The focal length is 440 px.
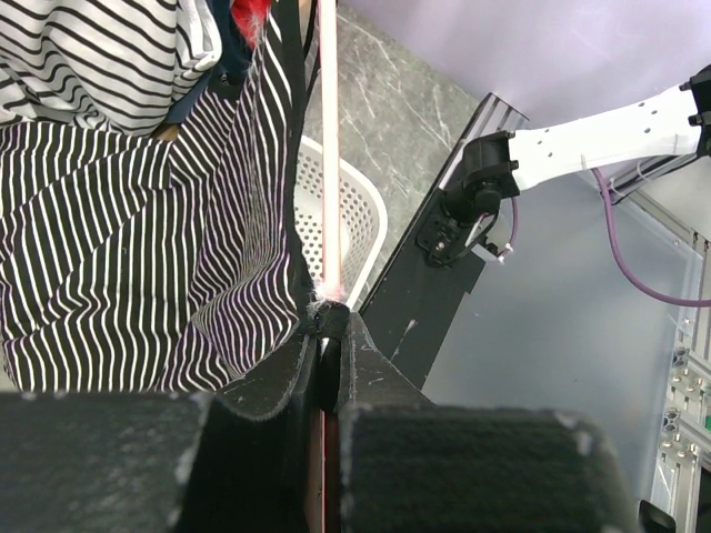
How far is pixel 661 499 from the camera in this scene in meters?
0.637

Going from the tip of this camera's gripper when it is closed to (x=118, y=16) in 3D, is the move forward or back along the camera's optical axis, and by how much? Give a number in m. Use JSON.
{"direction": "forward", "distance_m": 0.171}

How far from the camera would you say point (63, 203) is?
0.395 metres

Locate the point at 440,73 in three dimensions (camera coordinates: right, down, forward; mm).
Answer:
(160, -363, 803)

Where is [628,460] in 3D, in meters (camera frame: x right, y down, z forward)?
(0.408, 0.285, 0.640)

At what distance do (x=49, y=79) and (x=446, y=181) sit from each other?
534 millimetres

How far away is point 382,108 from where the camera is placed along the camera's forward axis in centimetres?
72.4

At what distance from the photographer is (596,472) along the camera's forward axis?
0.031 m

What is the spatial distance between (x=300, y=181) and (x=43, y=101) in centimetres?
28.9

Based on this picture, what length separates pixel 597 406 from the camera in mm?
655

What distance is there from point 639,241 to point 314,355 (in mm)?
914

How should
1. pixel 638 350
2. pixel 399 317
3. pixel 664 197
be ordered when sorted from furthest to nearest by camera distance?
pixel 664 197, pixel 638 350, pixel 399 317

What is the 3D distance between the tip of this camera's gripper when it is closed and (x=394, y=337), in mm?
440

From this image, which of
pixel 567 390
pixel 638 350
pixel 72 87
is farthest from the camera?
pixel 638 350

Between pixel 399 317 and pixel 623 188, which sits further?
pixel 623 188

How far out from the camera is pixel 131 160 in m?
0.419

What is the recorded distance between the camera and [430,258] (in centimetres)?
63.6

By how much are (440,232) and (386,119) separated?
0.714 feet

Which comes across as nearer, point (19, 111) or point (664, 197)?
point (19, 111)

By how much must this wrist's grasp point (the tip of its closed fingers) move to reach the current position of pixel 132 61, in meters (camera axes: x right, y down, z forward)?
(-0.173, -0.186, 0.199)

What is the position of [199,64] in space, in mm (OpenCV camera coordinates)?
(-128, -169, 358)

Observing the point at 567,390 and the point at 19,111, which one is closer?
the point at 19,111

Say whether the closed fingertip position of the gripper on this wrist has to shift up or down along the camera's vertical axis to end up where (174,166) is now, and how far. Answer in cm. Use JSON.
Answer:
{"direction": "up", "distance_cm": 11.8}

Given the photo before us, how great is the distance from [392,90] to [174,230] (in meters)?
0.492

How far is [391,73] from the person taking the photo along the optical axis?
760mm

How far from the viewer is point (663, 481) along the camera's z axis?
650 mm

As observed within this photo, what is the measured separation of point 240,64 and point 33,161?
215mm
